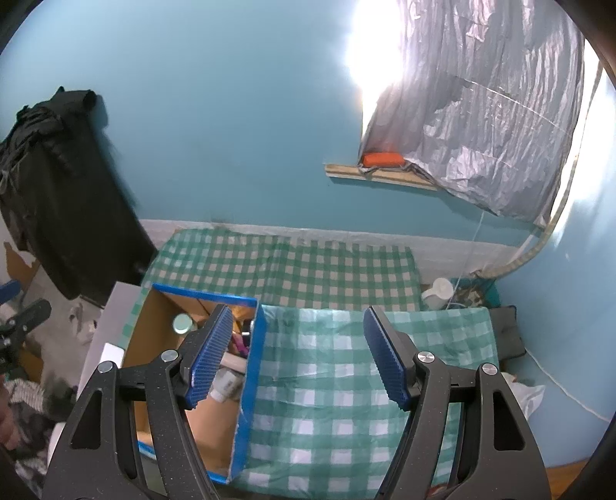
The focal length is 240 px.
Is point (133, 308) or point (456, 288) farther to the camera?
point (456, 288)

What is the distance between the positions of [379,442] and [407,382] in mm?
384

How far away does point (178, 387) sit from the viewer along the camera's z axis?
0.063 meters

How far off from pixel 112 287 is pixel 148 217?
42.1 cm

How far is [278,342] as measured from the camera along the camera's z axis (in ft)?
1.419

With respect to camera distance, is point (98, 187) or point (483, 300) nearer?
point (98, 187)

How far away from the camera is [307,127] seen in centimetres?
66.2

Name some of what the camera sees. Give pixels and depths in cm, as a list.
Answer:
- green-checked cloth [338, 389]: 36.9 cm

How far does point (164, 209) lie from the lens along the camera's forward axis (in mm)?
1026

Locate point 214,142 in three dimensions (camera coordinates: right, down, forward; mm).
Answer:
(-293, -370, 730)

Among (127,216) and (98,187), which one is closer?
(98,187)

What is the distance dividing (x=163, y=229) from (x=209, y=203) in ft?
1.295

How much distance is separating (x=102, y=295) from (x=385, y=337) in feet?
4.207

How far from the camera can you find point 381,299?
2.772ft

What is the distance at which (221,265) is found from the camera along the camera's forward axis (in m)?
0.976

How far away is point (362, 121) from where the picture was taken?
0.621 m

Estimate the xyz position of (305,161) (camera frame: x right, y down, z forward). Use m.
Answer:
(0.024, -0.293, 0.759)

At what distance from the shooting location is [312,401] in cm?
35.5
